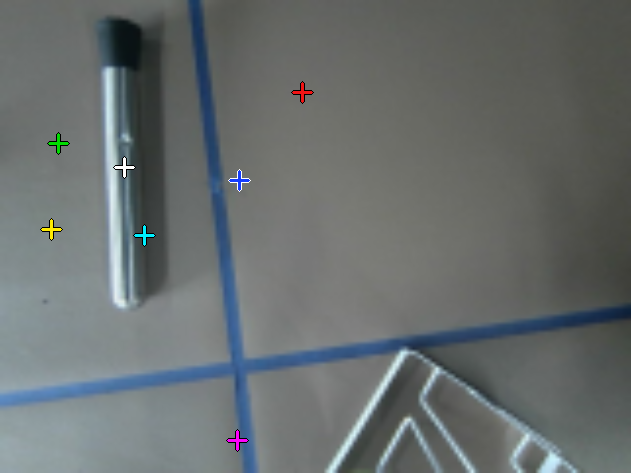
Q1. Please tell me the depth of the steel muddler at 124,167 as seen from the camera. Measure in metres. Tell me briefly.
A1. Looking through the camera, the steel muddler at 124,167 is about 0.326 meters away.

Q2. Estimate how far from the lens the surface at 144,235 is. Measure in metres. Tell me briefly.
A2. The surface at 144,235 sits 0.338 meters from the camera.

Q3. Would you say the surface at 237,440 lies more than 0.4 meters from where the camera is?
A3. No

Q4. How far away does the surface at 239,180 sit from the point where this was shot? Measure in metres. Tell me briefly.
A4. The surface at 239,180 appears at a camera distance of 0.342 meters.

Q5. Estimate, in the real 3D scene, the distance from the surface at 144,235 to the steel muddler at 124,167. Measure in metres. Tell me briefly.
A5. The 3D distance between the surface at 144,235 and the steel muddler at 124,167 comes to 0.051 meters.

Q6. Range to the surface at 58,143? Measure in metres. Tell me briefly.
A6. The surface at 58,143 has a depth from the camera of 0.345 meters.

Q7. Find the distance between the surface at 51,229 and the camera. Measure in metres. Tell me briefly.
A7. From the viewpoint of this photo, the surface at 51,229 is 0.340 meters away.

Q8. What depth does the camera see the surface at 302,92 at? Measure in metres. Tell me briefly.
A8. The distance from the camera to the surface at 302,92 is 0.348 meters.

